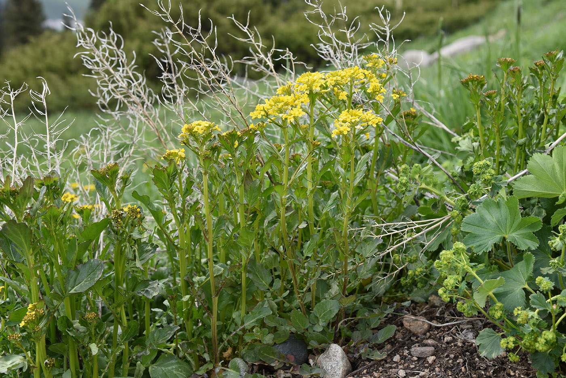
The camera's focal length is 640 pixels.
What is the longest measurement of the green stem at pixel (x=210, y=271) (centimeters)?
18.3

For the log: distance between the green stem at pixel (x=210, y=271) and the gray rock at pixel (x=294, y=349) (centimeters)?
13.2

